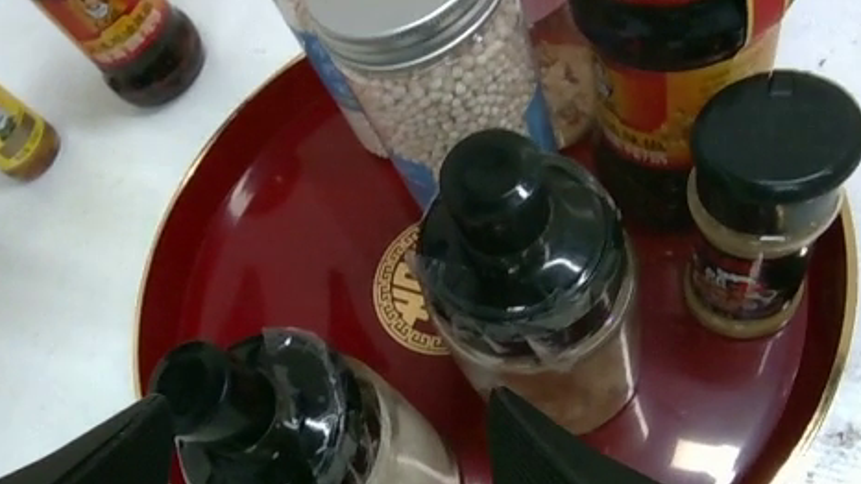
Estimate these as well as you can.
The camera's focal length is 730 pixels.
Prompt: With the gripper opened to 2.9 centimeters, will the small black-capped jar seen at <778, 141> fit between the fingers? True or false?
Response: false

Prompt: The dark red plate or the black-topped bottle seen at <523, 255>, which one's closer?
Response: the black-topped bottle

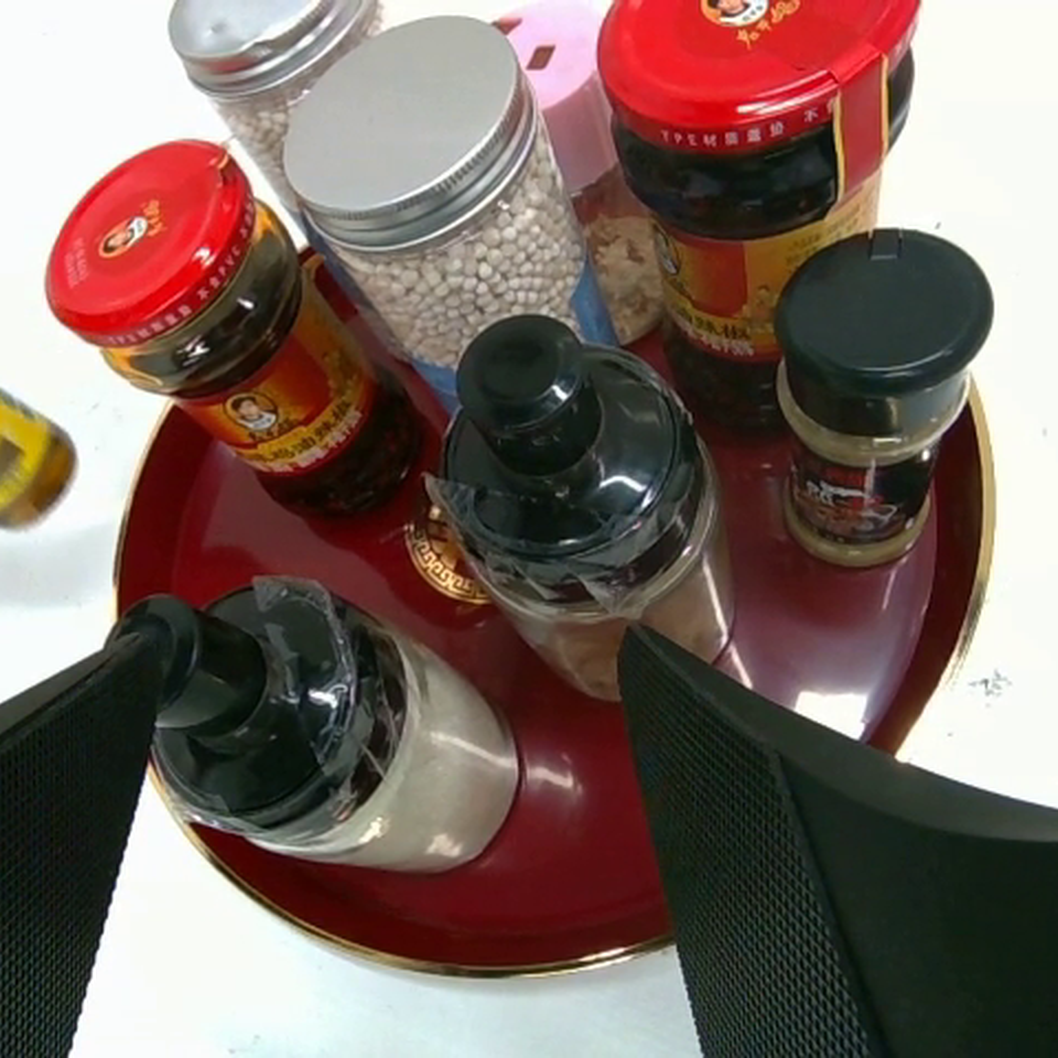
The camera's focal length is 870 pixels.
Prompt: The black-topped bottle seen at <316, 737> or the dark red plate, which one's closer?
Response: the black-topped bottle

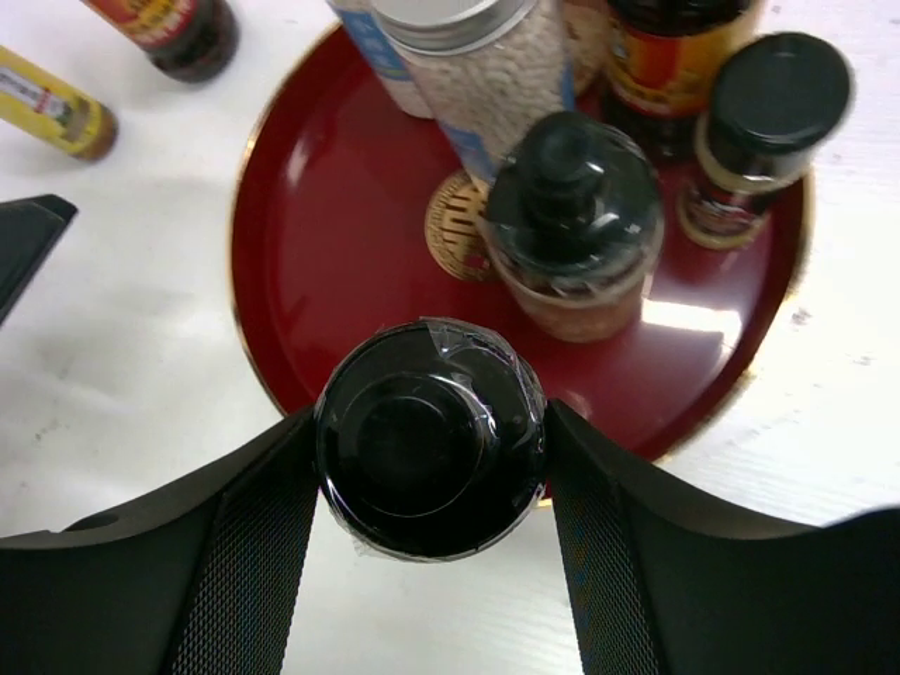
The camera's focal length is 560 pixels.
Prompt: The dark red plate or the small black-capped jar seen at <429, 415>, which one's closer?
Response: the small black-capped jar

